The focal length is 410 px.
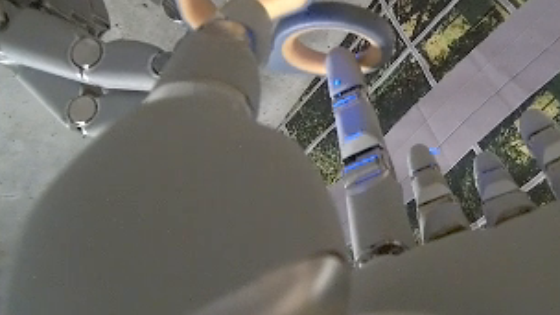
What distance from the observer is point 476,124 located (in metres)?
0.697

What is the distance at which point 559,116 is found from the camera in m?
0.578

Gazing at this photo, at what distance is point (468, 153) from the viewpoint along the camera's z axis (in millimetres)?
696

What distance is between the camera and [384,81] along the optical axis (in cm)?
90.5

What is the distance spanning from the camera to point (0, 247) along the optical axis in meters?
1.323

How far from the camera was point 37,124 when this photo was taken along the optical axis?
1.083 metres

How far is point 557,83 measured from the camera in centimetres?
59.1

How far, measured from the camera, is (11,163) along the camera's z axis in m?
1.138

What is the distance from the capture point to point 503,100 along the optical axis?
2.170ft
